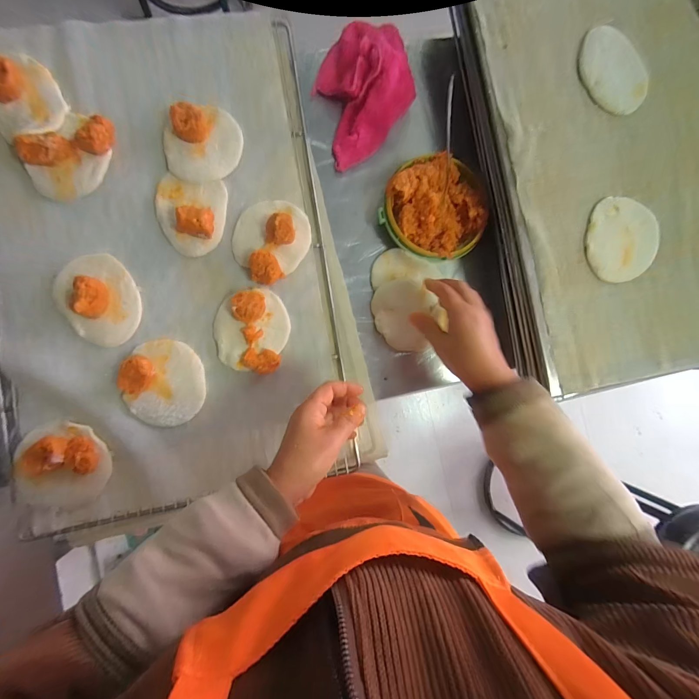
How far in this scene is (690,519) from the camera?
2.155 feet

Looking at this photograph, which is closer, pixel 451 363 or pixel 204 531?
pixel 204 531

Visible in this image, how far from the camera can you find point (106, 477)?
0.381 meters

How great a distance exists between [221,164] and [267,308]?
0.190 meters

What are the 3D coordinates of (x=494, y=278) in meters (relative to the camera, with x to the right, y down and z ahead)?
(0.214, -0.105, 0.491)

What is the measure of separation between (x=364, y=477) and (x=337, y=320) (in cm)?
38.2

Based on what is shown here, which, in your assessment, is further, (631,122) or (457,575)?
(631,122)

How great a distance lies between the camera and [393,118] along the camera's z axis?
1.487 feet

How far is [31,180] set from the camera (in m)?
0.394

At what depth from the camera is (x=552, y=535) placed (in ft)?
0.940

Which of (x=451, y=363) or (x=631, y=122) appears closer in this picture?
(x=451, y=363)

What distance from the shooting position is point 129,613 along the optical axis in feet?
0.705

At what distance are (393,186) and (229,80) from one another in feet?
0.827

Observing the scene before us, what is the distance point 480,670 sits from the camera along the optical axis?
0.495 feet

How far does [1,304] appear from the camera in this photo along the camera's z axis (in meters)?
0.383

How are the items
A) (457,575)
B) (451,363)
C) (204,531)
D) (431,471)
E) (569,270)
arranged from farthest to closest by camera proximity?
(431,471), (569,270), (451,363), (204,531), (457,575)

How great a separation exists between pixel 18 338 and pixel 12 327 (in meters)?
0.014

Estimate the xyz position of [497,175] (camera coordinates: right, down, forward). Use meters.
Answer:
(0.188, -0.222, 0.423)

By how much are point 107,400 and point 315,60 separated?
0.518m

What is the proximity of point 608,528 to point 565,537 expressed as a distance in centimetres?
3.4

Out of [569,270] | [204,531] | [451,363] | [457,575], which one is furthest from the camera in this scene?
[569,270]

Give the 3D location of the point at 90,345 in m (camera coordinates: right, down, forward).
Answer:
(-0.305, -0.004, 0.390)

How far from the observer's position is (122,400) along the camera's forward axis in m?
0.387
